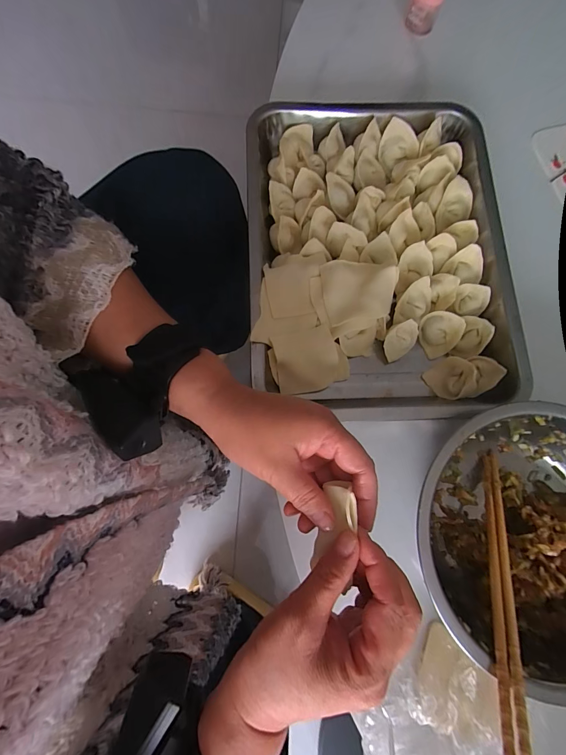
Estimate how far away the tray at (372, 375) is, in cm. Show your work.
Opposite edges: (388, 103), (388, 420)
Real size ~ 33.0 cm
Size in pixels = 420 - 103 = 317 px
Focal length ~ 340 px
Distance = focal length * real size / size in pixels = 340 * 33.0 / 317 = 35.4 cm
